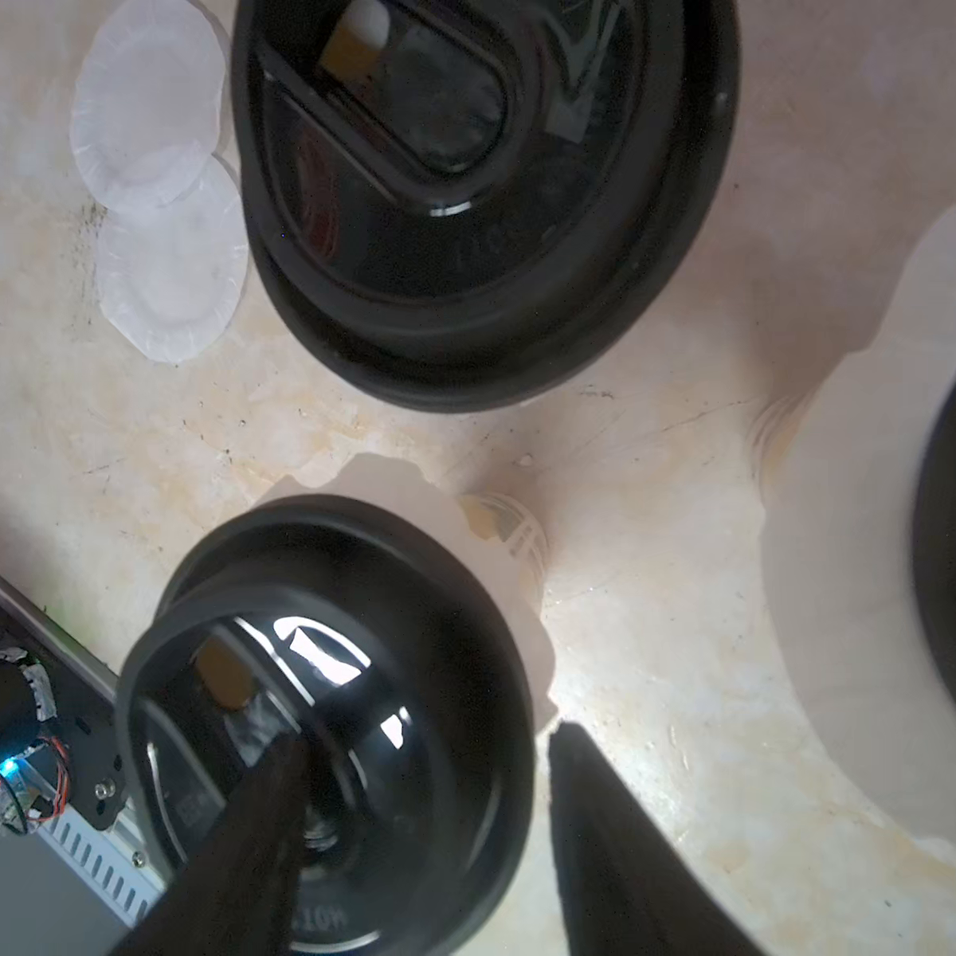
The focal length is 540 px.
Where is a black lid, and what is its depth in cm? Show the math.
Position in the image: (479, 193)
Edges: (244, 205), (707, 205)
Span in pixels = 707 - 244 = 463 px
Physical span ≈ 7.7 cm
Distance from the camera = focal length × physical span / span in pixels = 540 × 7.7 / 463 = 9.0 cm
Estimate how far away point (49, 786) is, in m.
0.37
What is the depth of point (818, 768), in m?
0.23
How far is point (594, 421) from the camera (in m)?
0.26
